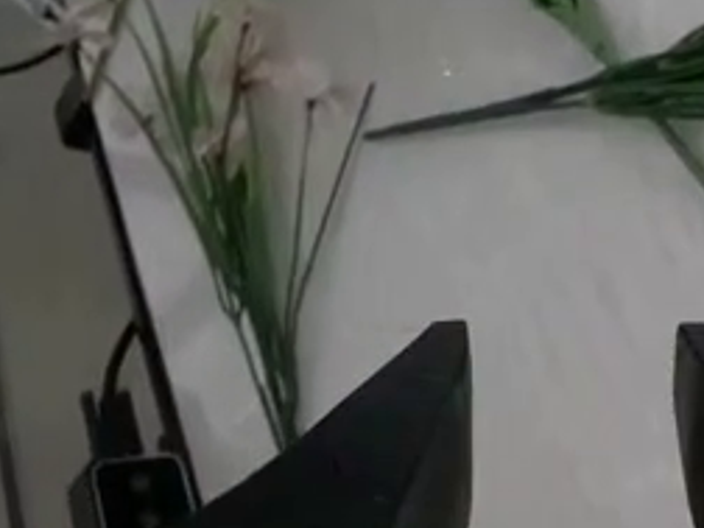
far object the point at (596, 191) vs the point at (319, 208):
the point at (319, 208)
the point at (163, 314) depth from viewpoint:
48 cm
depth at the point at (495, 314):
32 cm
